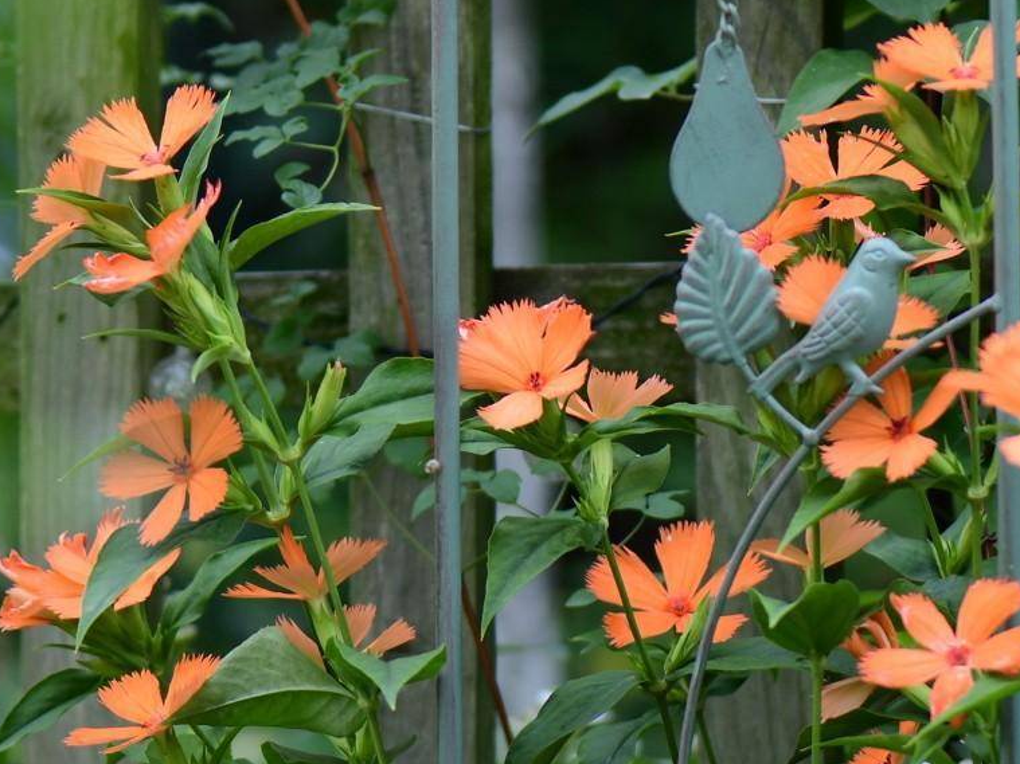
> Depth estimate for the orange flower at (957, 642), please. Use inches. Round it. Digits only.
40
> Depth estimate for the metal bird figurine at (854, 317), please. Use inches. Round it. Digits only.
40
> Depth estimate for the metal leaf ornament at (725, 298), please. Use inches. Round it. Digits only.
41
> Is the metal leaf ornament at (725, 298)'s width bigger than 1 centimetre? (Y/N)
Y
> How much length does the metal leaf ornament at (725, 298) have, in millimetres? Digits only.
47
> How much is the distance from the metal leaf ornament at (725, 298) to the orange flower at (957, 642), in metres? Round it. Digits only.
0.13
